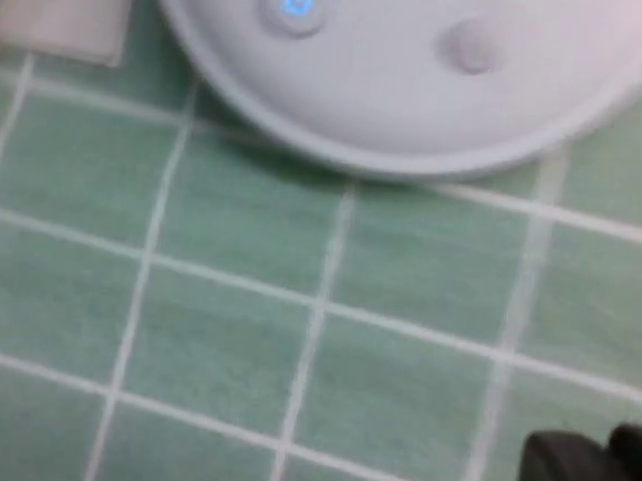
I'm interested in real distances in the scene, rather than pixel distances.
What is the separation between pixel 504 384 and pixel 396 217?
5.1cm

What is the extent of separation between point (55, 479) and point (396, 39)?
146 mm

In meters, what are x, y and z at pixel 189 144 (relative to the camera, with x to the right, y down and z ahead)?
(-0.035, -0.026, 0.269)

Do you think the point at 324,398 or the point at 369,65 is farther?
the point at 324,398

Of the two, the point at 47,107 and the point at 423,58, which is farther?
the point at 47,107

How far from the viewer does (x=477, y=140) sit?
0.790ft

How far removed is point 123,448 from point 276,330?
0.171ft

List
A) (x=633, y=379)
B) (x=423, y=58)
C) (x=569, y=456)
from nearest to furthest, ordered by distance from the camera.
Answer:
(x=569, y=456)
(x=423, y=58)
(x=633, y=379)

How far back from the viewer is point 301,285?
0.873 feet

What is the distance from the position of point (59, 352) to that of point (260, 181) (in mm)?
72

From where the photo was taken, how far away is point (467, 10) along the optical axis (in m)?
0.24

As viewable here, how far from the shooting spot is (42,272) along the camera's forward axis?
0.880ft

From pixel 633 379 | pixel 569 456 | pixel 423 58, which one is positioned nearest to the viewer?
pixel 569 456

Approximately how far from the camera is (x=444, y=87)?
0.786 ft

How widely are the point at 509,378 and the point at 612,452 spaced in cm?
15.9

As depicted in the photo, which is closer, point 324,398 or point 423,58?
point 423,58

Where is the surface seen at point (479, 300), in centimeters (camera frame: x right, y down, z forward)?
(4.1, 1.5, 26.5)

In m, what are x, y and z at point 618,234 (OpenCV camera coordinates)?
(0.075, -0.001, 0.265)

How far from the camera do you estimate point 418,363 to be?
0.26m

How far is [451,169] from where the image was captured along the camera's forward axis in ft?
0.79

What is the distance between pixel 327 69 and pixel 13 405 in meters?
0.12

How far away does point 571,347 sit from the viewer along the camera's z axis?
264mm

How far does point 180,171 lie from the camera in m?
0.27
